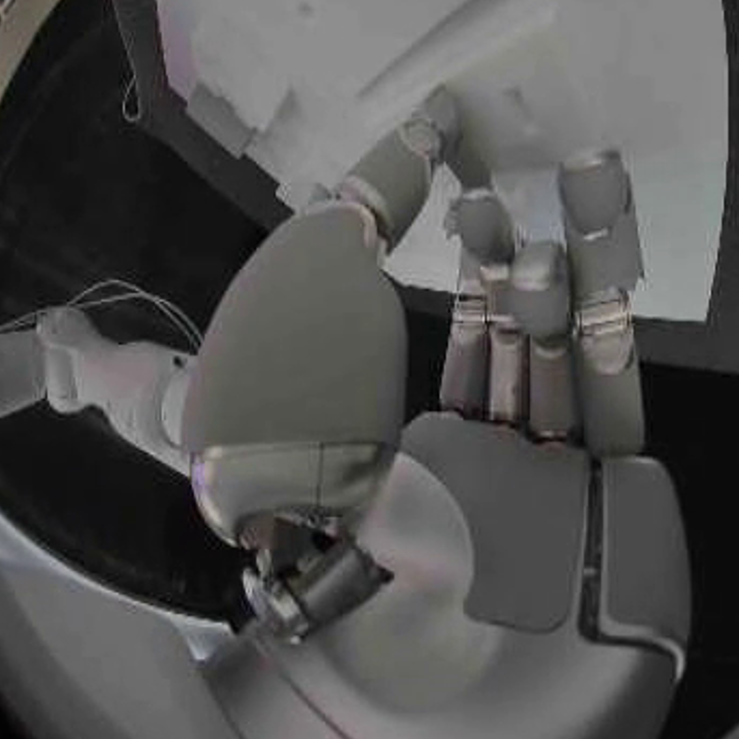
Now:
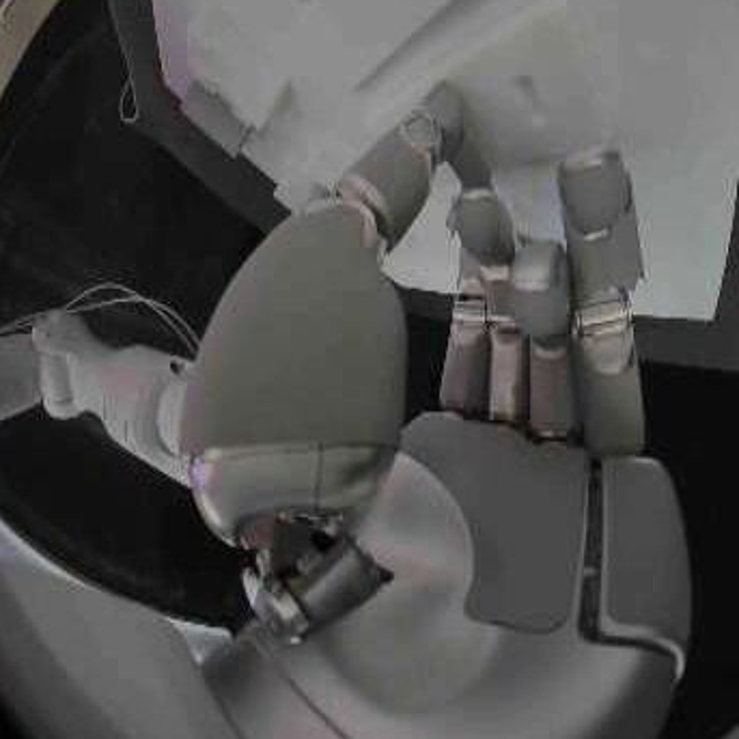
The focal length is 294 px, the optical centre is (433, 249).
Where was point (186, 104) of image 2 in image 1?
[190, 105]
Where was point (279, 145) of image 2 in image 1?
[281, 147]
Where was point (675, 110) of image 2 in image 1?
[663, 120]
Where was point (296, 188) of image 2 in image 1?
[297, 188]
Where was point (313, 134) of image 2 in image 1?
[315, 137]
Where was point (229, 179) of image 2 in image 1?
[232, 178]
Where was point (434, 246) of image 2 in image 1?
[433, 246]
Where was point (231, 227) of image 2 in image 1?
[234, 225]
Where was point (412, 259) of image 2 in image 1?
[412, 259]
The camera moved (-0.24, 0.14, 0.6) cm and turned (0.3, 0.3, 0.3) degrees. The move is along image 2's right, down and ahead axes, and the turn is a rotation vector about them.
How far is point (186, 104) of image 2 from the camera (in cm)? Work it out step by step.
Same point in image 1: (190, 105)
Lens distortion: too large to triangulate
Estimated depth ≈ 17.1 cm
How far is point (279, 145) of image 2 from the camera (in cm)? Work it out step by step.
Same point in image 1: (281, 147)
Lens distortion: too large to triangulate
Estimated depth ≈ 23.1 cm
